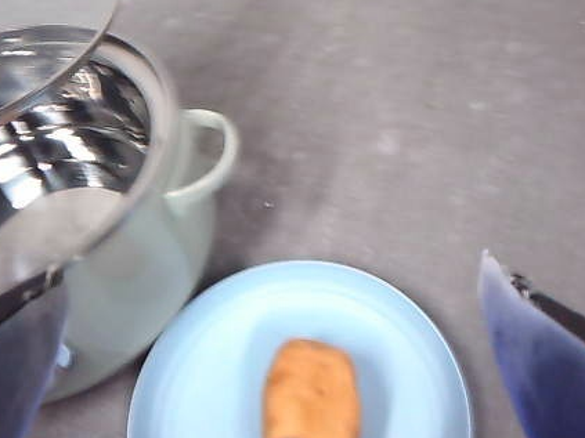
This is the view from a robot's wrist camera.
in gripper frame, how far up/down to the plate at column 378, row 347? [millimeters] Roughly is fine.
186 mm down.
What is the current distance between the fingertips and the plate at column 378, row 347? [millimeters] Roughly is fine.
295 mm.
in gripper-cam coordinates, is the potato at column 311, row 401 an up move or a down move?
Down.
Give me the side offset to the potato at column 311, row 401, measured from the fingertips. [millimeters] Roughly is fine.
19 mm right.
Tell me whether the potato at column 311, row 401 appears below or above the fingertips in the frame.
Below.
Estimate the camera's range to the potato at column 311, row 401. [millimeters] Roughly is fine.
337 mm.
